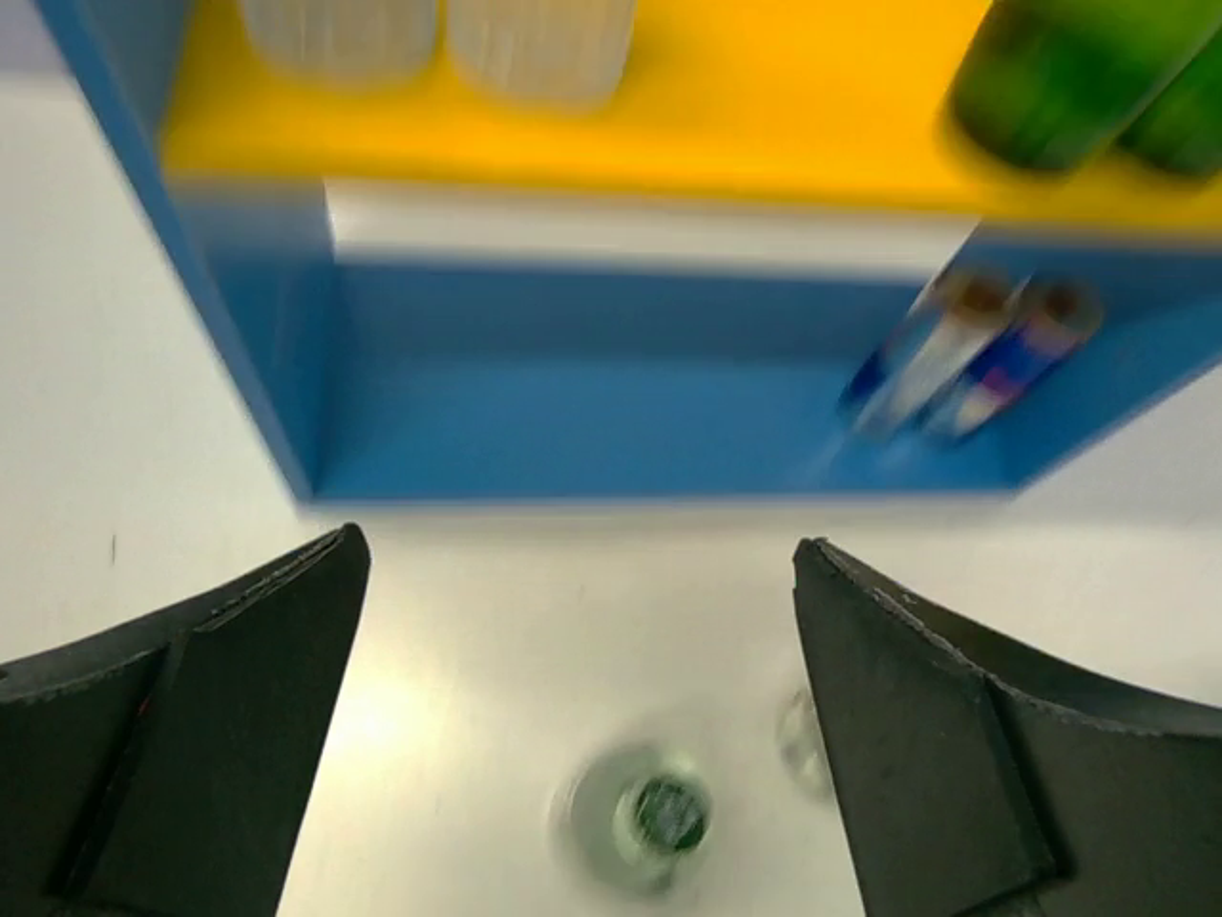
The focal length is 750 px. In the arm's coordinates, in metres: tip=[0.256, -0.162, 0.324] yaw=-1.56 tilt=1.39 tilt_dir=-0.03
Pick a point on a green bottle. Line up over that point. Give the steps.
Green bottle: at (1173, 138)
Spot straight below the gripper: (487, 756)
Error right in the picture: about 0.226 m
Error up in the picture: about 0.194 m
Picture right, in the arm's axes = (cos(yaw), sin(yaw)) = (cos(-1.56), sin(-1.56)) = (0.011, -1.000)
Picture up, in the arm's axes = (-sin(yaw), cos(yaw)) = (1.000, 0.011)
Move = error right * picture right + error up * picture up = 0.226 * (0.011, -1.000) + 0.194 * (1.000, 0.011) = (0.196, -0.224) m
New position = tip + move = (0.256, -0.162) + (0.196, -0.224) = (0.452, -0.386) m
Length of the move = sqrt(0.196^2 + (-0.224)^2) = 0.298 m
Lined up before the move (within 0.02 m)? 0.298 >= 0.02, so no
